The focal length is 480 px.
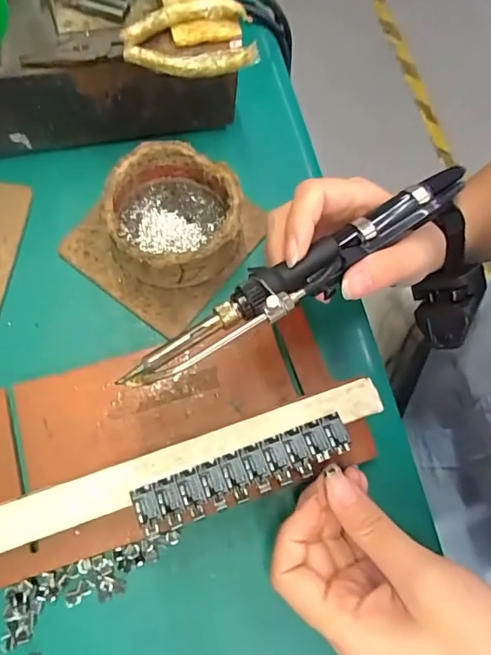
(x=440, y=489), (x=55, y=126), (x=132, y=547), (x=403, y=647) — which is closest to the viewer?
(x=403, y=647)

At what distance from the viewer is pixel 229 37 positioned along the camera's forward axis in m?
0.286

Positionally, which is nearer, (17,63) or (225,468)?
(225,468)

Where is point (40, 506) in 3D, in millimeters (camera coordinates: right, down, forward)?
(-97, 84, 223)

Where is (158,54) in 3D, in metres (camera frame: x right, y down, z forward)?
(-0.050, -0.158, 0.271)

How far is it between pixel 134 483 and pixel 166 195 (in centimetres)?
19.0

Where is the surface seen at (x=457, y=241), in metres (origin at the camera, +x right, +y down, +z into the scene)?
(0.133, -0.054, 0.310)

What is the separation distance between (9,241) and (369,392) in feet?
0.788

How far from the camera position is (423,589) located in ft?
0.677

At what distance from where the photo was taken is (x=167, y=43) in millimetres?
283

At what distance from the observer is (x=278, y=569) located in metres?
0.225

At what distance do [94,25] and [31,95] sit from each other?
5.6 centimetres

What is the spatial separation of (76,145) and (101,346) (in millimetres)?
149

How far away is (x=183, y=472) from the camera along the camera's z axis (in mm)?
233

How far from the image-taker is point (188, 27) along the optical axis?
0.283m

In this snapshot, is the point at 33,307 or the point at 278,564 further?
the point at 33,307

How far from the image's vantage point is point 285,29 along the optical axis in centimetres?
38.8

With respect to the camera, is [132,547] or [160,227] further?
[160,227]

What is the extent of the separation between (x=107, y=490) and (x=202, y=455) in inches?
1.89

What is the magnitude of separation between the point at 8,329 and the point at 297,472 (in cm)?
19.0

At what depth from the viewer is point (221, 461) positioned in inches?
9.29

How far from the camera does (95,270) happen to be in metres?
0.302

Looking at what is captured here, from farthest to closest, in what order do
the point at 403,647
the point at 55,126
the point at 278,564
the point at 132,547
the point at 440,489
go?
1. the point at 440,489
2. the point at 55,126
3. the point at 132,547
4. the point at 278,564
5. the point at 403,647
